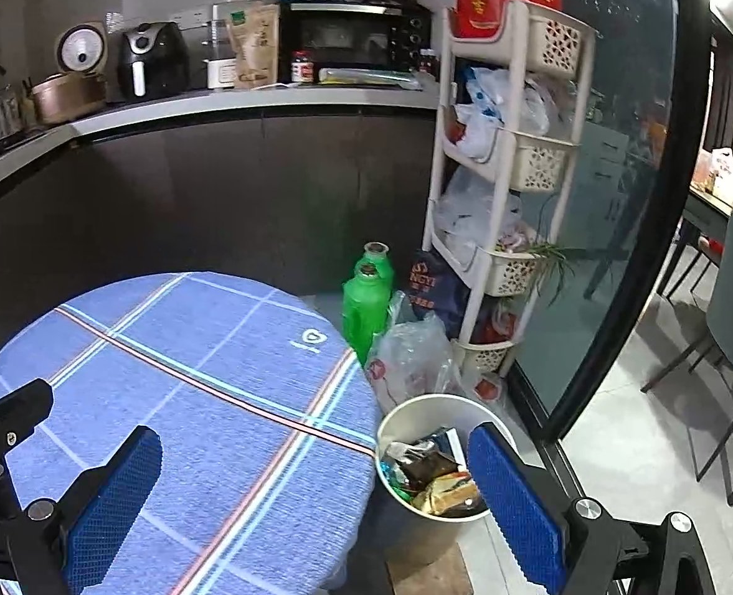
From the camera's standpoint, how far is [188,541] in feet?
0.822

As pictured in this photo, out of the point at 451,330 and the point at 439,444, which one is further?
the point at 451,330

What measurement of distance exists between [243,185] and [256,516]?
3.518 feet

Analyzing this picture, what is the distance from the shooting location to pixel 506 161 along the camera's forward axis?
2.443ft

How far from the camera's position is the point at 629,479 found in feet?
2.995

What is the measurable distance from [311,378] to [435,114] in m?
1.058

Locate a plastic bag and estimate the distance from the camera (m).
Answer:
(411, 356), 0.858 m

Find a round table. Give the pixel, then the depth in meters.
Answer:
(215, 406), 0.376 meters

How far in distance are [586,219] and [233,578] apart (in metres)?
0.970

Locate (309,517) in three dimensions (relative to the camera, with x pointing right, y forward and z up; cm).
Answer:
(-4.5, 28.6, -18.7)

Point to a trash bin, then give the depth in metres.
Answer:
(408, 425), 0.552 metres

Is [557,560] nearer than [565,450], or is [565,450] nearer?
[557,560]

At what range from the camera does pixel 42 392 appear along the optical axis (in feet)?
0.374

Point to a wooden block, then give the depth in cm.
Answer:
[436, 577], 51.5 cm

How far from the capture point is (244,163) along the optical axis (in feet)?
3.658

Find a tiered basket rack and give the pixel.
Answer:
(505, 157)

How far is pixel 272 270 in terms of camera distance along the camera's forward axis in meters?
1.360

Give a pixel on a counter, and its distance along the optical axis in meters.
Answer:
(178, 107), 0.952 meters

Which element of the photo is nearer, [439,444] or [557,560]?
[557,560]

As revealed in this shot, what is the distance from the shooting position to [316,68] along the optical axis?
1165 mm

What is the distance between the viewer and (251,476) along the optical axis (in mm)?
313

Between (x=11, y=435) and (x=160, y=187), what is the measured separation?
1.197 metres

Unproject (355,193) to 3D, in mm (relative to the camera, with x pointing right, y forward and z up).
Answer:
(-30, 1260, 348)
